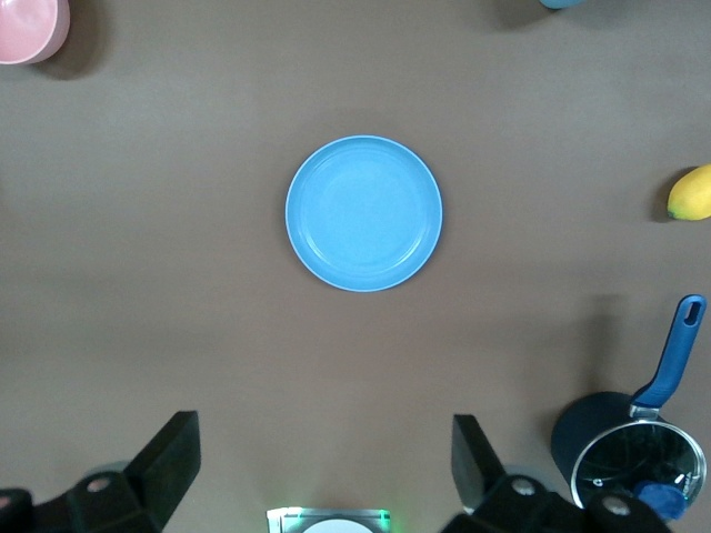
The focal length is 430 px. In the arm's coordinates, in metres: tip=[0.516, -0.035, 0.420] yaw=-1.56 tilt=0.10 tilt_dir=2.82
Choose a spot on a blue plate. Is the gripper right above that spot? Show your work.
Blue plate: at (363, 200)
Where the gripper would land: (357, 248)
Offset right in the image ≈ 0.009 m
Offset up in the image ≈ 0.062 m
Image right, in the arm's axes = (cos(yaw), sin(yaw)) = (cos(-1.56), sin(-1.56)) = (0.011, -1.000)
Image up, in the arm's axes = (-sin(yaw), cos(yaw)) = (1.000, 0.011)
Move = offset right × image right + offset up × image up = 0.009 × (0.011, -1.000) + 0.062 × (1.000, 0.011) = (0.062, -0.008) m
New position = tip + move = (0.516, -0.035) + (0.062, -0.008) = (0.578, -0.043) m
Distance to move = √(0.062² + (-0.008)²) = 0.063 m
Lined up (within 0.02 m)? 0.063 ≥ 0.02, so no
